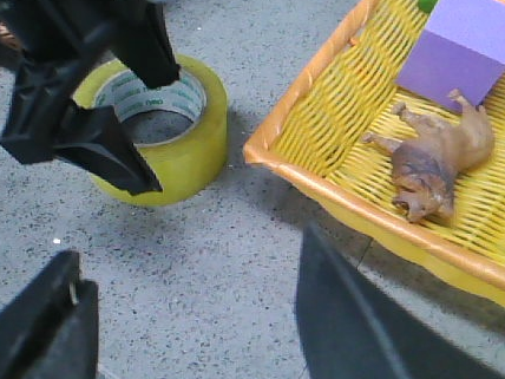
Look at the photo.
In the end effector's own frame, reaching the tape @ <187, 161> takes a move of 0.1 cm left, 8.2 cm down and 25.1 cm forward.
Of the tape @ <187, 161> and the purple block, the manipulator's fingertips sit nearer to the tape.
